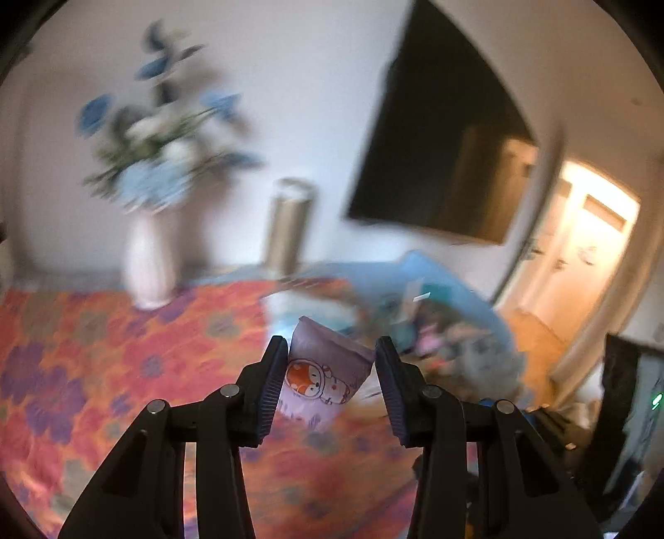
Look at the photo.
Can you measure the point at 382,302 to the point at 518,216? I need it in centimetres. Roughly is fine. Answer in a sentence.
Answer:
The point at 382,302 and the point at 518,216 are 125 cm apart.
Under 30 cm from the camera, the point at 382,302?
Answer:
no
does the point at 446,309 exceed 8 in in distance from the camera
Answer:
yes
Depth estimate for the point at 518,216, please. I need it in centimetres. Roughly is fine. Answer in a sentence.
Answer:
Looking through the camera, the point at 518,216 is about 118 cm away.
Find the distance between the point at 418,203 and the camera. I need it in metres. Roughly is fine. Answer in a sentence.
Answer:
The z-distance from the camera to the point at 418,203 is 0.55 m.
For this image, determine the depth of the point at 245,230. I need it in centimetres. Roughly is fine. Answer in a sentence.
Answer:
The camera is separated from the point at 245,230 by 49 cm.
